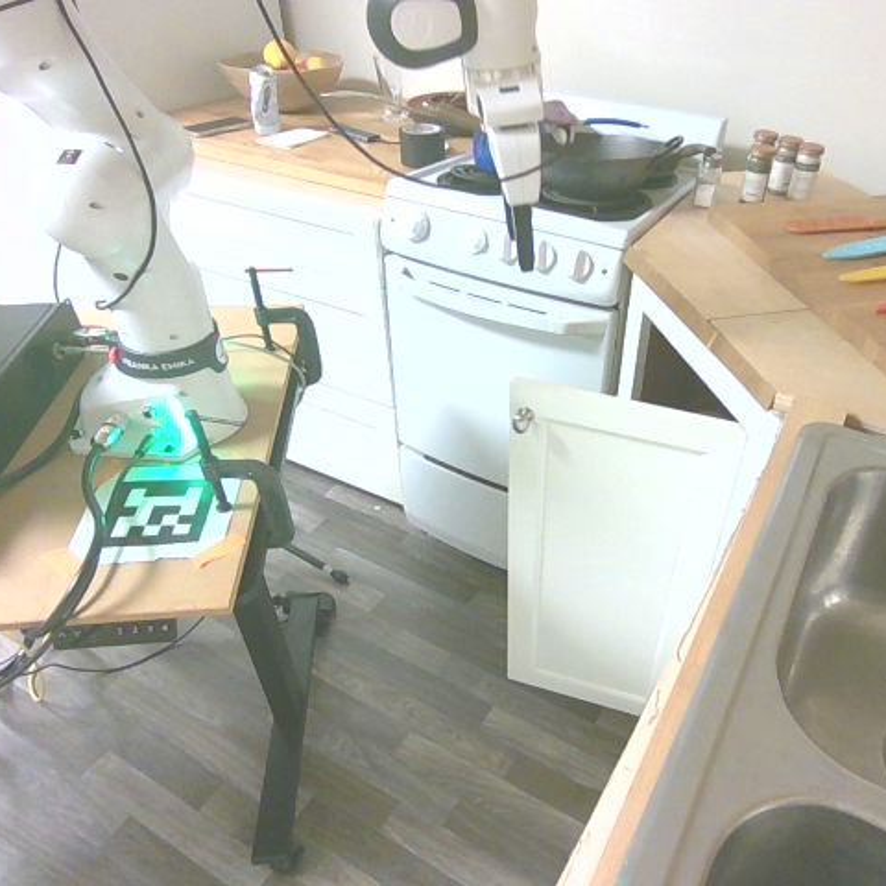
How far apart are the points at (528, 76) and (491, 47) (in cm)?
4.8
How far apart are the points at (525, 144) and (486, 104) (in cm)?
5.6
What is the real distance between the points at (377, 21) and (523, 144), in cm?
18.2
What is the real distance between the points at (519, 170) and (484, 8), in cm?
15.6
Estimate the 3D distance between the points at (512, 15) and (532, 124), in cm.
10.3
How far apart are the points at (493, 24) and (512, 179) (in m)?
0.149
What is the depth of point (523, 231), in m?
0.858
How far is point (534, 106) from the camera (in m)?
0.749
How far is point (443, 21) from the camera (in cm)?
71.5
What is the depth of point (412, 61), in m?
0.739
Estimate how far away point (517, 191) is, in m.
0.783
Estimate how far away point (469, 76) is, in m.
0.780
